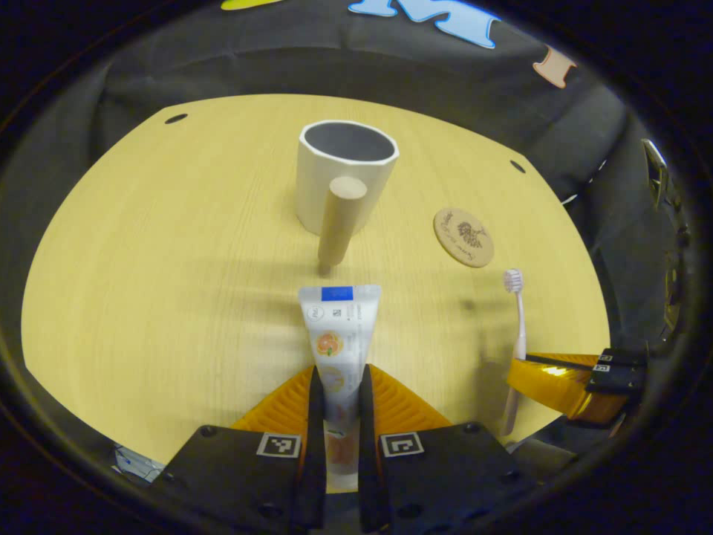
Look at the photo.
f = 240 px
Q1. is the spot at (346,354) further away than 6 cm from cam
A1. Yep.

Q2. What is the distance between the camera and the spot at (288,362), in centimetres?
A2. 17.5 cm.

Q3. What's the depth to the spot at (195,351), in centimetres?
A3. 15.6 cm.

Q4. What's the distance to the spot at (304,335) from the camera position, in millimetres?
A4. 189 mm.

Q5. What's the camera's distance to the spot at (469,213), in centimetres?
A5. 31.9 cm.

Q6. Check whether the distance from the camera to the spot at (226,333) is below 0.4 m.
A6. Yep.

